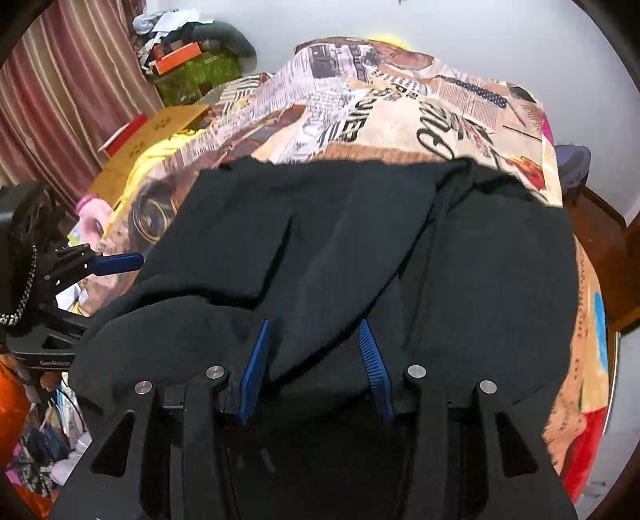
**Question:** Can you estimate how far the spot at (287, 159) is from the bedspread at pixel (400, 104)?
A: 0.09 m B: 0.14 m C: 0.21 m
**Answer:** C: 0.21 m

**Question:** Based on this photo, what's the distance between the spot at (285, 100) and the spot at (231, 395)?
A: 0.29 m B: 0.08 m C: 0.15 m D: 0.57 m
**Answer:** D: 0.57 m

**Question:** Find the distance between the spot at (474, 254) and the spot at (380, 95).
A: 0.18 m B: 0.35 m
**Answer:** B: 0.35 m

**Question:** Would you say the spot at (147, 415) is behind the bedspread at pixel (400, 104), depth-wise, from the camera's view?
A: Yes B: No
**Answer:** B: No

